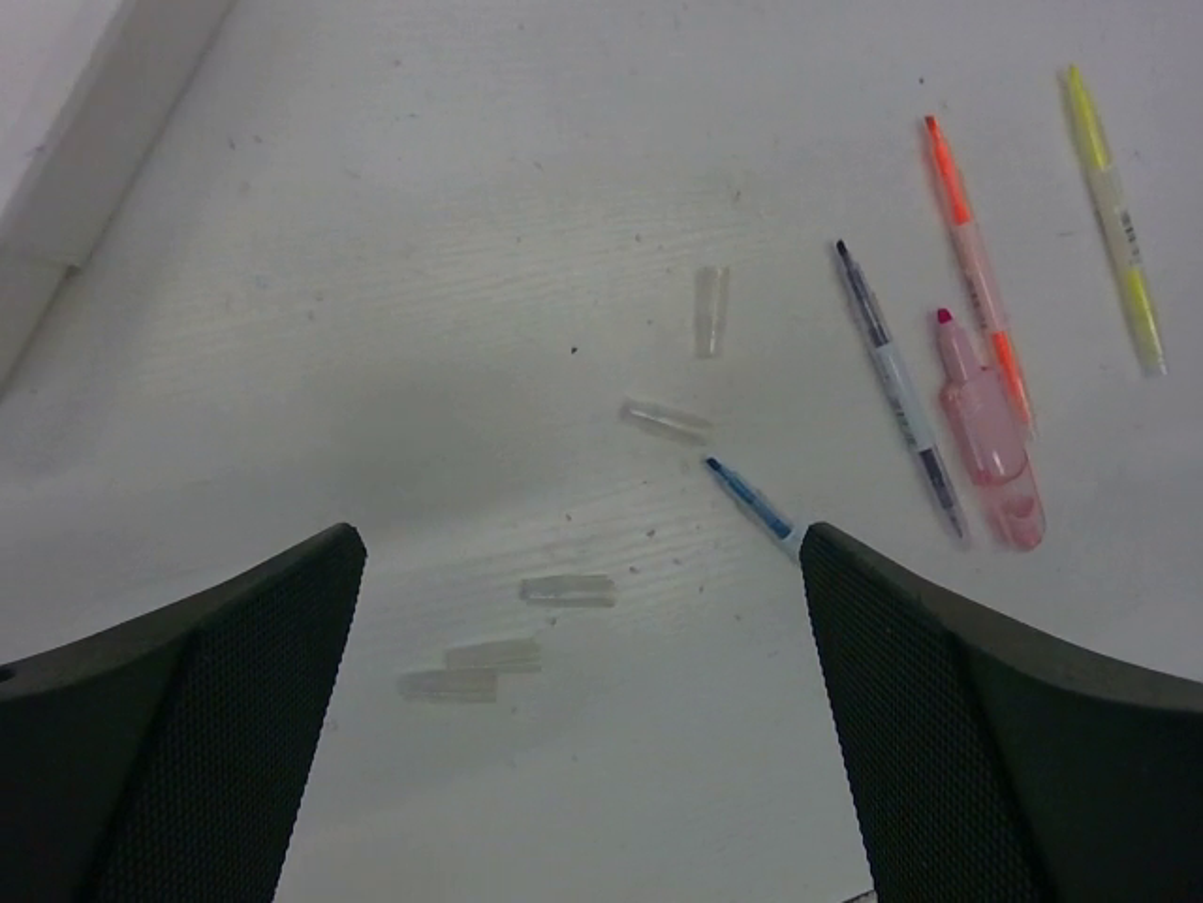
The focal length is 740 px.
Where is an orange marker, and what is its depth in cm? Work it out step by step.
Location: (967, 236)
Opposite edges: (932, 117), (1023, 423)
Span in the image = sqrt((1023 - 932)^2 + (423 - 117)^2) = 319 px
Actual span ≈ 13.7 cm
Distance = focal length * actual span / span in the image = 740 * 13.7 / 319 = 31.8 cm
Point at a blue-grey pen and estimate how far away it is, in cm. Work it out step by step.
Location: (888, 362)
Opposite edges: (837, 241), (961, 538)
Span in the image = sqrt((961 - 837)^2 + (538 - 241)^2) = 322 px
Actual span ≈ 14.0 cm
Distance = focal length * actual span / span in the image = 740 * 14.0 / 322 = 32.2 cm
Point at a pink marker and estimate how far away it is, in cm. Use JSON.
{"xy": [974, 399], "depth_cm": 30.8}
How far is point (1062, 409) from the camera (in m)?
0.330
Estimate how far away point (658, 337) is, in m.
0.277
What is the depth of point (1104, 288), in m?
0.330
